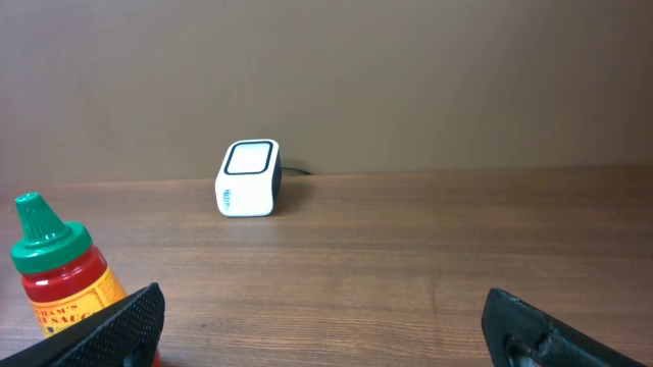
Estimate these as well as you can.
The bottle at (71, 284) appears at a camera distance of 20.3 cm.
In this image, the bottle at (71, 284) sits on the gripper's left.
